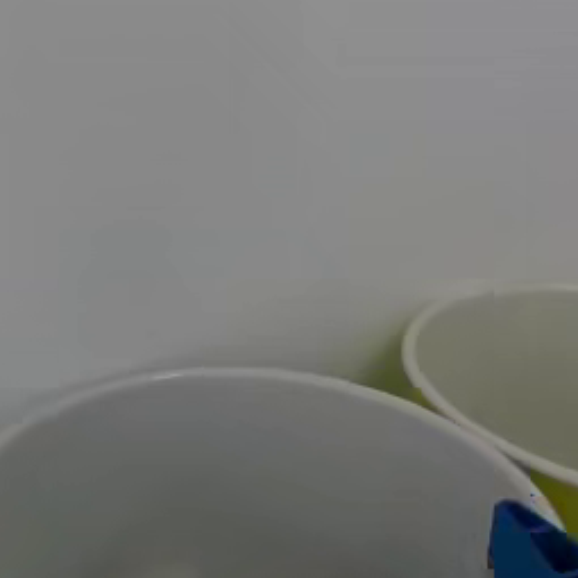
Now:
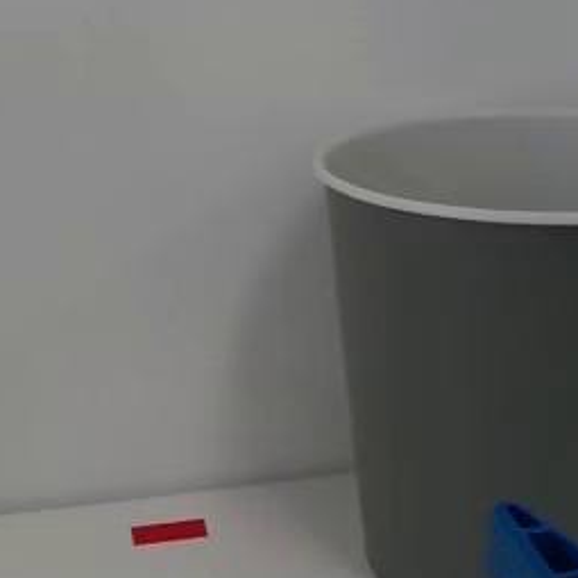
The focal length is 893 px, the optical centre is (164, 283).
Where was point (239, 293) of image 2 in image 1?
out of view
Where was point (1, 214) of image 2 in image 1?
out of view
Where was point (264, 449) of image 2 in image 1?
out of view
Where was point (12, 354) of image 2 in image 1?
out of view
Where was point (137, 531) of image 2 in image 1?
out of view
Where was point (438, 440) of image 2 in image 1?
out of view
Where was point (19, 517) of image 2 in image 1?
out of view
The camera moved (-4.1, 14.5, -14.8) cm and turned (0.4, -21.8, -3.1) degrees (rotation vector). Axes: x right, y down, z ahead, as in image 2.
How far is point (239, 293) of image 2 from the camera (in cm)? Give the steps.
In image 1: out of view, so can't triangulate
Depth ≈ 54.2 cm
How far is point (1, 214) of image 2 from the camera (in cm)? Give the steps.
In image 1: out of view, so can't triangulate
Depth ≈ 50.9 cm
